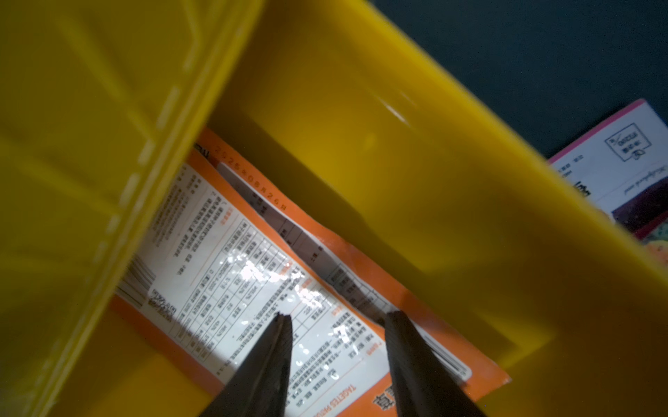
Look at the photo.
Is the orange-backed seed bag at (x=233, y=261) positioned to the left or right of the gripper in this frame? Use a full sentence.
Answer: Aligning the TCP with the orange-backed seed bag requires a shift to the left.
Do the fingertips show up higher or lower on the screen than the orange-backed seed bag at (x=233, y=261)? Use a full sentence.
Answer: In the 2D image, the fingertips appear lower than the orange-backed seed bag at (x=233, y=261).
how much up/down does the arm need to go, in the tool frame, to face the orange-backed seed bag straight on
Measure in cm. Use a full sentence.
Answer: In the wrist view, the vertical jog that puts the tool tip in line with the orange-backed seed bag is 1.1 centimetres up.
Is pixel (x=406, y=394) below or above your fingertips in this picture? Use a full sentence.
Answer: In the picture, pixel (x=406, y=394) is below the fingertips.
